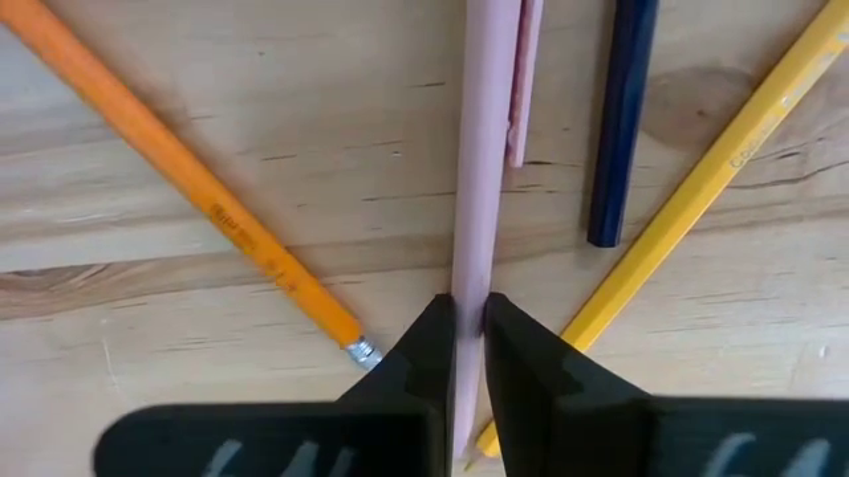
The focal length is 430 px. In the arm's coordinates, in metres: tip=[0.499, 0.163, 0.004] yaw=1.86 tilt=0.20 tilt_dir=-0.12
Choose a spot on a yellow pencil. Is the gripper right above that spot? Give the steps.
Yellow pencil: pixel (805, 61)
Going straight down, the gripper lands at: (473, 311)
Error right in the picture ~ 0.058 m
Error up in the picture ~ 0.060 m
Picture right, in the arm's axes = (cos(yaw), sin(yaw)) = (cos(1.86), sin(1.86)) = (-0.285, 0.958)
Picture up, in the arm's axes = (-sin(yaw), cos(yaw)) = (-0.958, -0.285)
Move = error right * picture right + error up * picture up = 0.058 * (-0.285, 0.958) + 0.060 * (-0.958, -0.285) = (-0.074, 0.038) m
New position = tip + move = (0.499, 0.163) + (-0.074, 0.038) = (0.425, 0.201) m
Length of the move = sqrt((-0.074)**2 + 0.038**2) = 0.083 m
Lined up (within 0.02 m)? 0.083 >= 0.02, so no
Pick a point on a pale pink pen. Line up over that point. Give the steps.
Pale pink pen: pixel (502, 20)
Going straight down, the gripper lands at: (473, 311)
Error right in the picture ~ 0.001 m
Error up in the picture ~ 0.066 m
Picture right, in the arm's axes = (cos(yaw), sin(yaw)) = (cos(1.86), sin(1.86)) = (-0.285, 0.958)
Picture up, in the arm's axes = (-sin(yaw), cos(yaw)) = (-0.958, -0.285)
Move = error right * picture right + error up * picture up = 0.001 * (-0.285, 0.958) + 0.066 * (-0.958, -0.285) = (-0.064, -0.018) m
New position = tip + move = (0.499, 0.163) + (-0.064, -0.018) = (0.435, 0.145) m
Length of the move = sqrt((-0.064)**2 + (-0.018)**2) = 0.066 m
Lined up before moving (within 0.02 m)? 0.066 >= 0.02, so no
